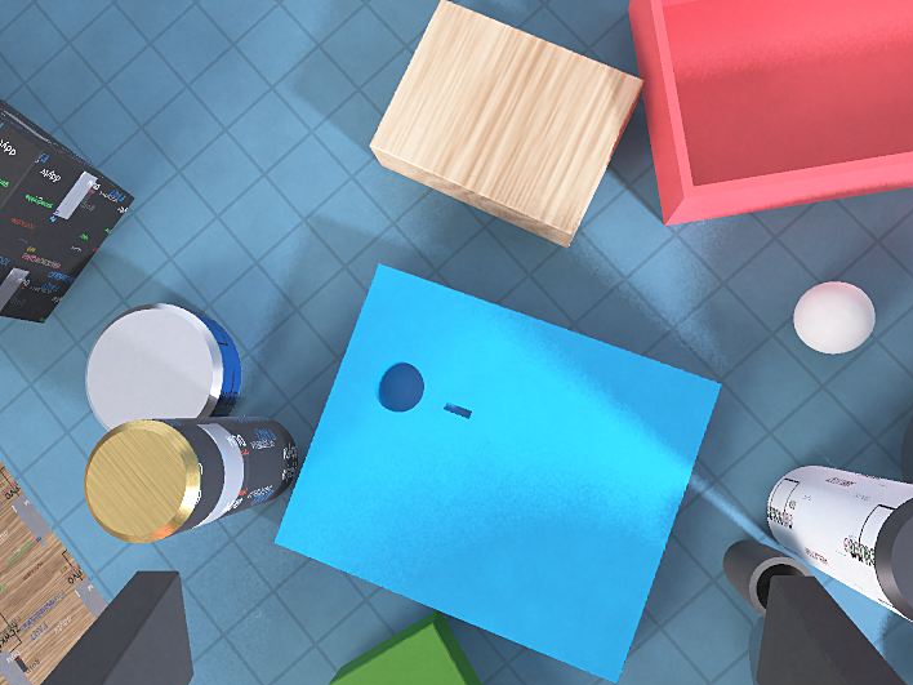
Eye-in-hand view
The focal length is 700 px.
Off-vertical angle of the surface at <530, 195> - 90°
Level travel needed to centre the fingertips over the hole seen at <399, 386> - 3 inches
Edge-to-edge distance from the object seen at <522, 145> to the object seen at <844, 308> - 5 inches
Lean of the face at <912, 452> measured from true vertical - 11°
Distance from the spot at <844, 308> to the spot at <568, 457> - 6 inches
